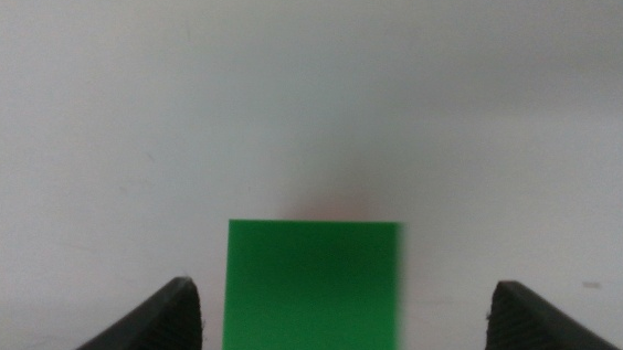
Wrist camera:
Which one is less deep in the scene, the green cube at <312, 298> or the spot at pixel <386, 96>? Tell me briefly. Closer: the green cube at <312, 298>
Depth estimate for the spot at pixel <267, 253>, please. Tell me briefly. I'd say 14.3 centimetres.
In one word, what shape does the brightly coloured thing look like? Square
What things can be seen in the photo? A green block and two dark gripper tips
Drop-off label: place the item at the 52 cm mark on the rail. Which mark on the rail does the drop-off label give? The label gives the 52 cm mark.
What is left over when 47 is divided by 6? The remainder is 5.
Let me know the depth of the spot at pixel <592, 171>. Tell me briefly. Estimated at 24.8 centimetres.
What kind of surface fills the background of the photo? A plain whitish-grey surface
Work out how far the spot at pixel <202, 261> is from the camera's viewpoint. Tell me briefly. 23.3 centimetres from the camera.
